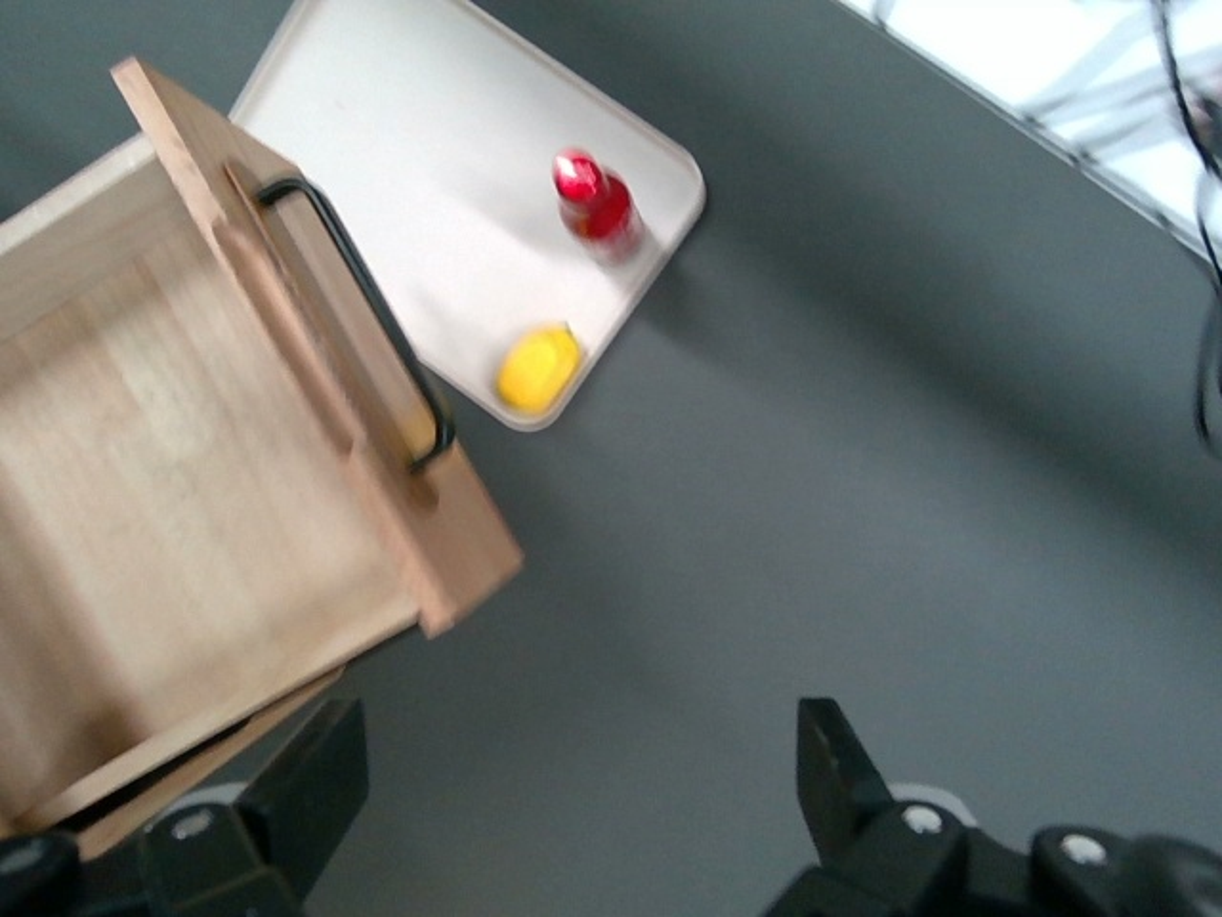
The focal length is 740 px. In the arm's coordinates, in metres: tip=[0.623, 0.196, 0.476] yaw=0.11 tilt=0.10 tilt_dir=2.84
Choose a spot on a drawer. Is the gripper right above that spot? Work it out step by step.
Drawer: at (170, 499)
Going straight down, the gripper lands at: (664, 471)
Gap right in the image ≈ -0.269 m
Gap up in the image ≈ 0.012 m (as if seen from straight overhead; perspective puts the point's pixel below the landing spot)
Image right, in the arm's axes = (cos(yaw), sin(yaw)) = (cos(0.11), sin(0.11)) = (0.994, 0.110)
Image up, in the arm's axes = (-sin(yaw), cos(yaw)) = (-0.110, 0.994)
Move = gap right * image right + gap up * image up = -0.269 * (0.994, 0.110) + 0.012 * (-0.110, 0.994) = (-0.269, -0.018) m
Goal = tip + move = (0.623, 0.196) + (-0.269, -0.018) = (0.354, 0.178) m
Distance to move = sqrt((-0.269)^2 + (-0.018)^2) = 0.270 m
Lined up (within 0.02 m)? 0.270 >= 0.02, so no
